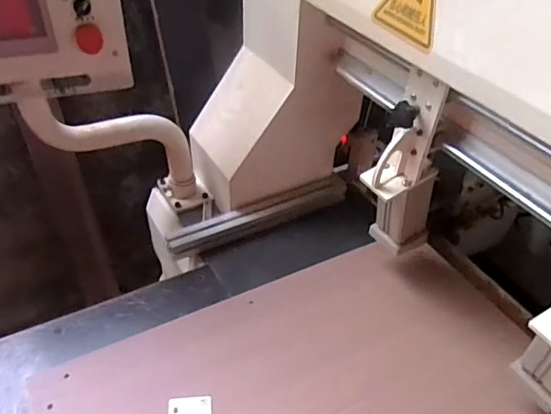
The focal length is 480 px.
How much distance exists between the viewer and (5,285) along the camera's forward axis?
1559mm

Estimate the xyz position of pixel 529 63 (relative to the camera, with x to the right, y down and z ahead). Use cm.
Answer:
(25.0, -13.9, 50.9)

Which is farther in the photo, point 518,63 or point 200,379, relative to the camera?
point 200,379

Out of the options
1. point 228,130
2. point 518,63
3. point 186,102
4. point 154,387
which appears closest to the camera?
point 518,63

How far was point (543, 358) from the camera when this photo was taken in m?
0.635

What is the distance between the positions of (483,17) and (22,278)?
61.23 inches

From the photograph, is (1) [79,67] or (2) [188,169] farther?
(2) [188,169]

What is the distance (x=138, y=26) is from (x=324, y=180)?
668 mm

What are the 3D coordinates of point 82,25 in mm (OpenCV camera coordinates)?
(-295, -272, 753)

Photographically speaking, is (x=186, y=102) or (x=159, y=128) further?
(x=186, y=102)

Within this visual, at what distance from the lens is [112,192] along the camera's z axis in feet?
5.049

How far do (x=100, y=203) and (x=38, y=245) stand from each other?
25.6 cm

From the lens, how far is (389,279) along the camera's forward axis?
2.845ft

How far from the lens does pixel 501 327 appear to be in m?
0.782

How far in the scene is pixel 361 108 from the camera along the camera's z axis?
3.451 ft

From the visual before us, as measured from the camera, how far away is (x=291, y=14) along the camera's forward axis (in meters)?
0.828

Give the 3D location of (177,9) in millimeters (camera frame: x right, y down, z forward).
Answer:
(-225, -439, 1134)

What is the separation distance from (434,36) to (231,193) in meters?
0.489

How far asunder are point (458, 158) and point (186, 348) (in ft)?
1.627

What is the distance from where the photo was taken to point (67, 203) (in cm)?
143.8

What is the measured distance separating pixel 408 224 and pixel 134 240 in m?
1.253

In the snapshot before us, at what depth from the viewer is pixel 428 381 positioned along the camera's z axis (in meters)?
0.707

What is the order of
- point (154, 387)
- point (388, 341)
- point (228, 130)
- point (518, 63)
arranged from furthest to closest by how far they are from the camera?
point (228, 130)
point (388, 341)
point (154, 387)
point (518, 63)
